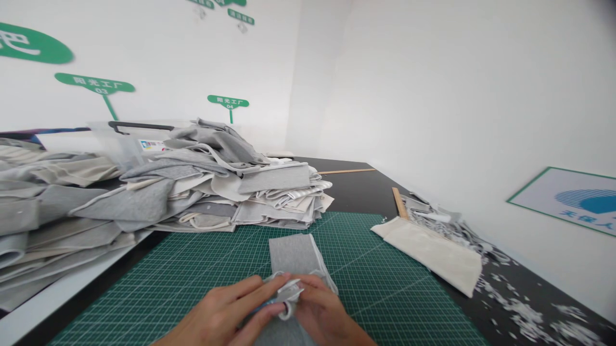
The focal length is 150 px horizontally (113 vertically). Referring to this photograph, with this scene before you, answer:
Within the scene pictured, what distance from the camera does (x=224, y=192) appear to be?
0.386 m

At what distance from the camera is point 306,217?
0.405m

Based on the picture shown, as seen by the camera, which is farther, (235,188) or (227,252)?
(235,188)

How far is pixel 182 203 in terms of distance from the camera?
0.370m

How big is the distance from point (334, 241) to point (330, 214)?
0.131 metres

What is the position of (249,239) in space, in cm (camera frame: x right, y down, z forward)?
(-13.9, 22.6, 37.1)

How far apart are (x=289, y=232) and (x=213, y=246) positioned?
18.4cm

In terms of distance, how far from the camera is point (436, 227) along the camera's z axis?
0.484 m

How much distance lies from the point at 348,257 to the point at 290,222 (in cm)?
18.1

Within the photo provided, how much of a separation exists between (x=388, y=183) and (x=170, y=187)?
960 mm

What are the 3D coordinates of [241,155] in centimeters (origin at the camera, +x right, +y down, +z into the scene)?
(-20.4, -7.1, 48.0)

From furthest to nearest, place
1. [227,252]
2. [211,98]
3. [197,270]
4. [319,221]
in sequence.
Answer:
1. [211,98]
2. [319,221]
3. [227,252]
4. [197,270]

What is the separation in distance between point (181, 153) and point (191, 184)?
0.104 m

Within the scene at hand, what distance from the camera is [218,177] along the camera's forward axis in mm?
388

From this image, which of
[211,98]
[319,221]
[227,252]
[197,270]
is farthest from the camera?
[211,98]

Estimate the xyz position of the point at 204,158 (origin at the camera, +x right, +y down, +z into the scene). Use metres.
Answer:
(-0.262, -0.047, 0.386)

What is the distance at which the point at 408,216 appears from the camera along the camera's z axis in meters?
0.543

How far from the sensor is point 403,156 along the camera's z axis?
3.950ft

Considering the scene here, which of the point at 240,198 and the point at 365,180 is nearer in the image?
the point at 240,198

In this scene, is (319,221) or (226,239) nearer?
(226,239)

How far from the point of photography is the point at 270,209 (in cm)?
40.1

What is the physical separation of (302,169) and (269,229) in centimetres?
24.3

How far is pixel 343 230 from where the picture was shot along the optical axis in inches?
17.26
